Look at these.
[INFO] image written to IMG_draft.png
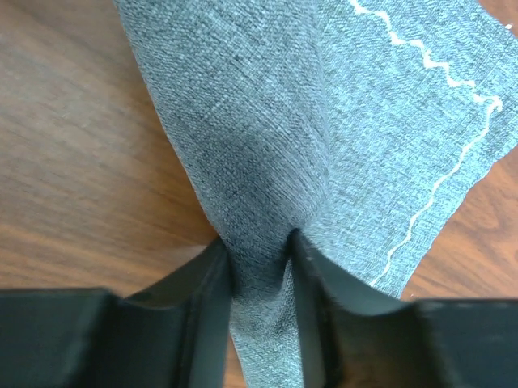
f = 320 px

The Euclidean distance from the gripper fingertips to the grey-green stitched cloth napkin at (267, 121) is 0.061 m.
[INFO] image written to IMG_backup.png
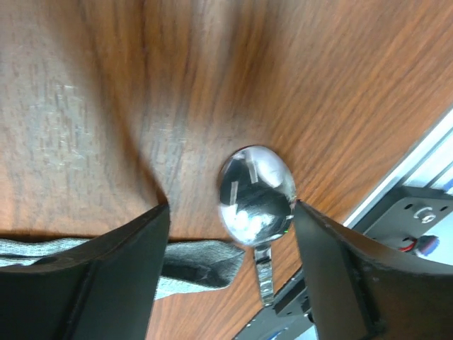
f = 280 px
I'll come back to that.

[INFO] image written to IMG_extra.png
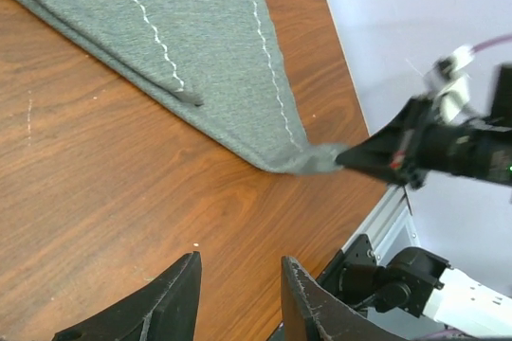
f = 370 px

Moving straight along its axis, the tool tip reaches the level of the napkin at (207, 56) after 0.327 m.
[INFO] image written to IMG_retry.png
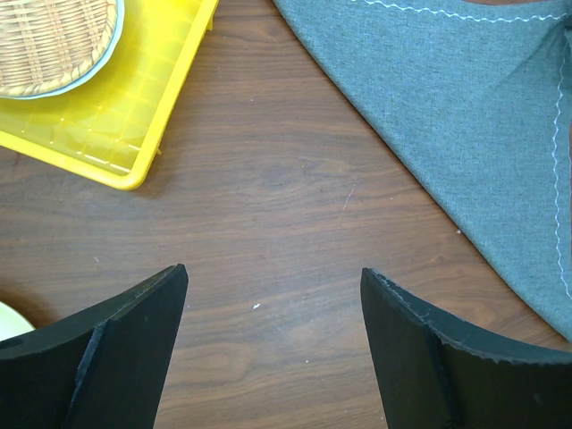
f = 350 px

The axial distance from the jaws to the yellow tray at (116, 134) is 0.225 m.
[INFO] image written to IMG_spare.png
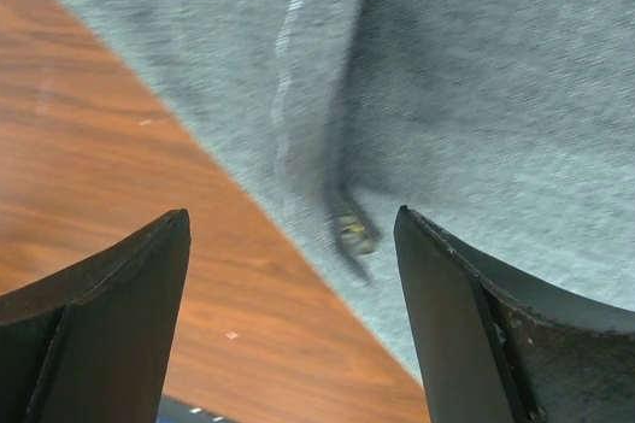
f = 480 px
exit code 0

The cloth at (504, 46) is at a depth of 0.144 m.
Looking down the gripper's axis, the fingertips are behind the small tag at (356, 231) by 0.029 m.
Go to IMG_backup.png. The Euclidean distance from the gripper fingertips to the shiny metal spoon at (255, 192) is 0.019 m.
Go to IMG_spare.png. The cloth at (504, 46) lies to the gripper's right.
